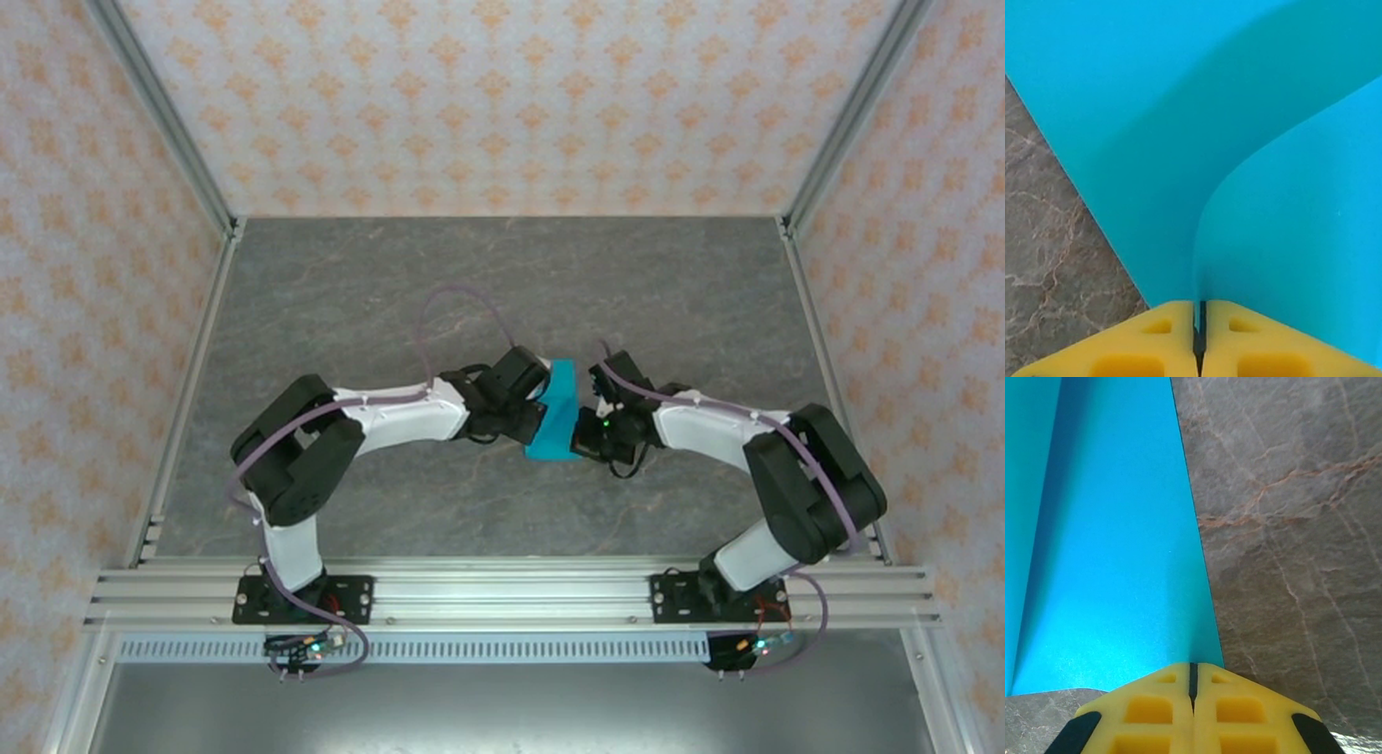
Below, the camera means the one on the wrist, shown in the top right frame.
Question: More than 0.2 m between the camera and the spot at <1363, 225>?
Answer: No.

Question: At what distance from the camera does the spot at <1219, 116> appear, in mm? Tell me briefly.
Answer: The distance between the lens and the spot at <1219, 116> is 117 mm.

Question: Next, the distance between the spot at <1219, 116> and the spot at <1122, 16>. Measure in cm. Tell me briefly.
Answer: The spot at <1219, 116> and the spot at <1122, 16> are 3 cm apart.

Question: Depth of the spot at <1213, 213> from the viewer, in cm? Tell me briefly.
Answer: Along the camera's viewing axis, the spot at <1213, 213> is 12 cm out.

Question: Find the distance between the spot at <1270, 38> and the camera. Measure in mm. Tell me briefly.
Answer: Measured from the camera, the spot at <1270, 38> is 118 mm away.

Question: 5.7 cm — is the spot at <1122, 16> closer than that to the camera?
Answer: No.

